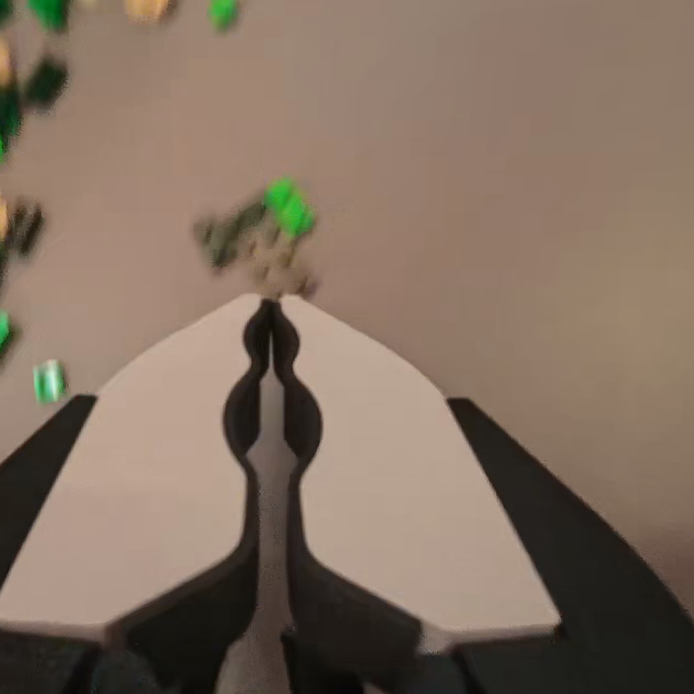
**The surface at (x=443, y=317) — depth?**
about 16.6 cm

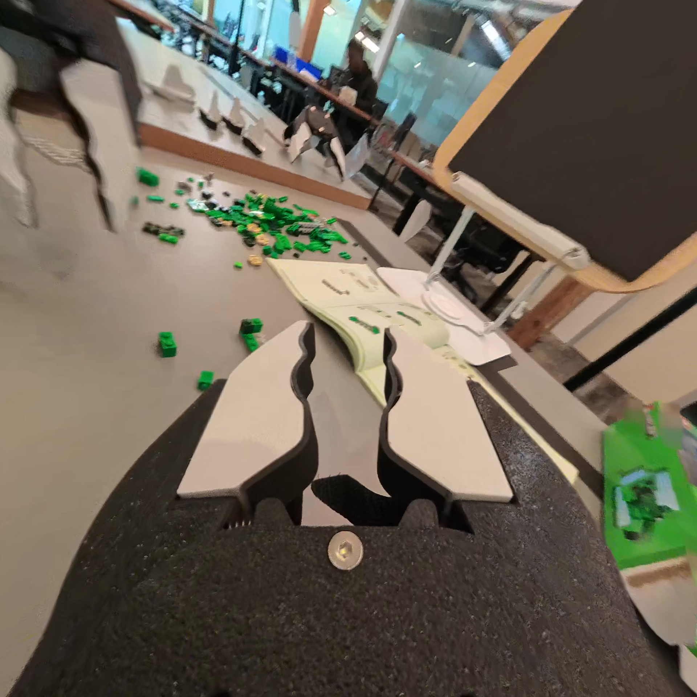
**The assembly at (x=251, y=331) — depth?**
about 24.6 cm

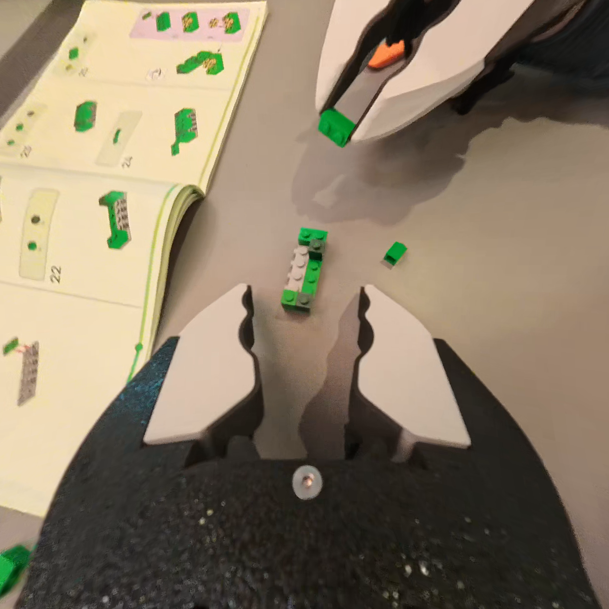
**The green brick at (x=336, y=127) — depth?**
about 12.2 cm

